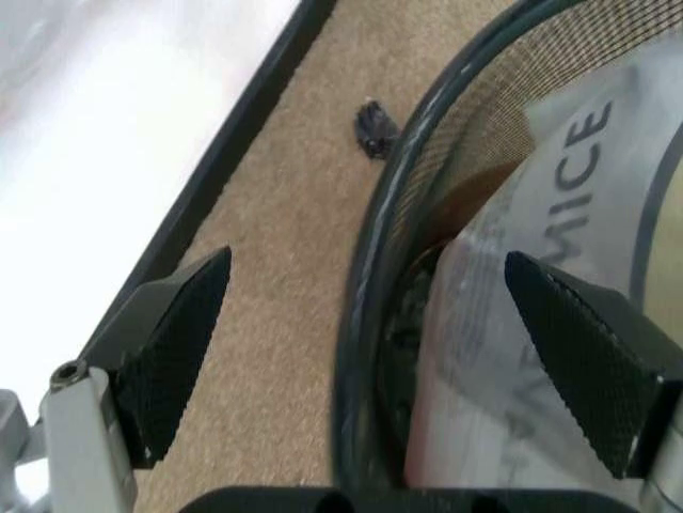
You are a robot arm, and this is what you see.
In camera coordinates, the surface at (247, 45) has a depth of 12.1 in.
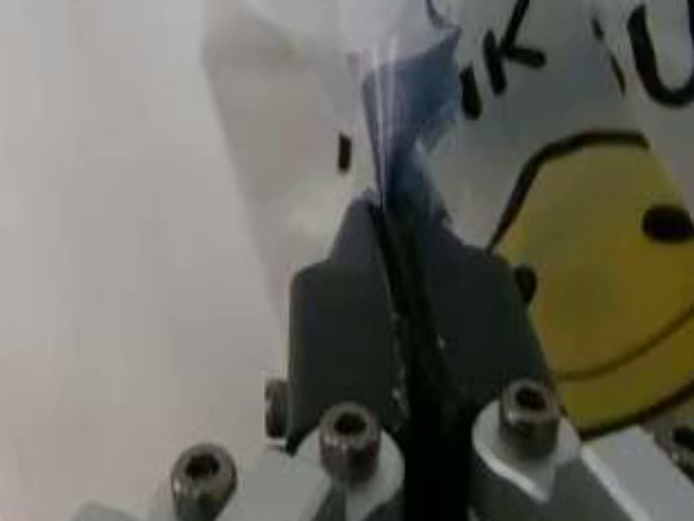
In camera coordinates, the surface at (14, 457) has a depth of 29.6 in.
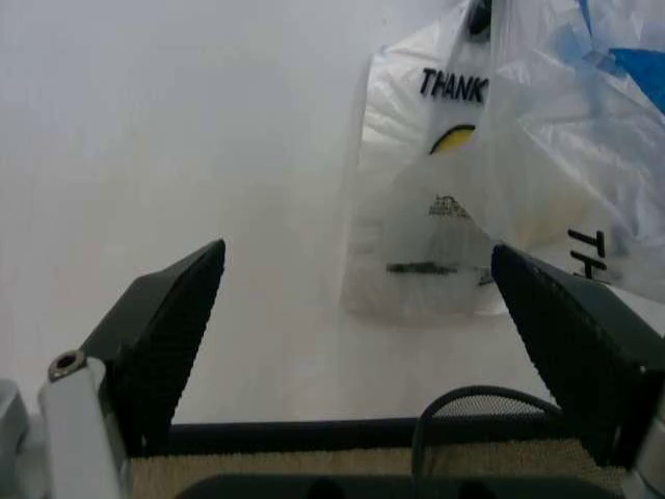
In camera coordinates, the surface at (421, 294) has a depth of 21.3 in.
